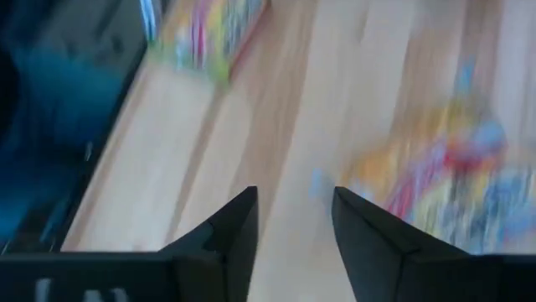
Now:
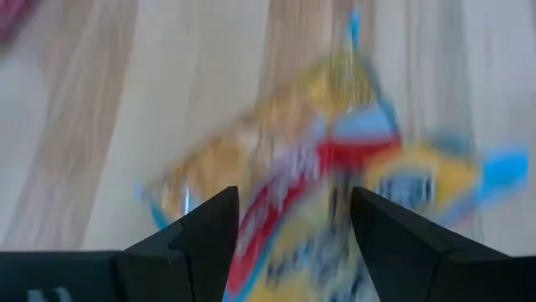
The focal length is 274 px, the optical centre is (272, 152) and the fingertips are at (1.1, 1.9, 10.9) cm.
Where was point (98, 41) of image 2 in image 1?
[282, 81]
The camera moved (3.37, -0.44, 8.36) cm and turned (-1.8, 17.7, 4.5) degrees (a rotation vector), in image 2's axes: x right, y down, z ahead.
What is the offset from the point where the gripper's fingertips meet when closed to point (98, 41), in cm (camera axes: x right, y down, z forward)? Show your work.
In image 1: (282, 81)
Lens distortion: small
With the camera's turn undone = (282, 81) rotated by (1.8, -17.7, -4.5) degrees = (189, 71)
Disparity in x = 189 - 98 = 91 px
Pixels from centre = 189 - 272 = -83 px
Depth = (focal length * move right - pixels from centre * move ahead) / disparity = (274 * 3.37 - (-83) * 8.36) / 91 = (923.38 - (-693.88)) / 91 = 1617.26 / 91 = 17.8 cm
Right of the camera ≈ -11.5 cm
Down from the camera ≈ -7.3 cm
From the fingertips = (right, down, depth) - fingertips = (-11.5, -7.3, 17.8) - (1.1, 1.9, 10.9) = (-12.6, -9.2, 6.9) cm
Would the fingertips close on that exact spot? no
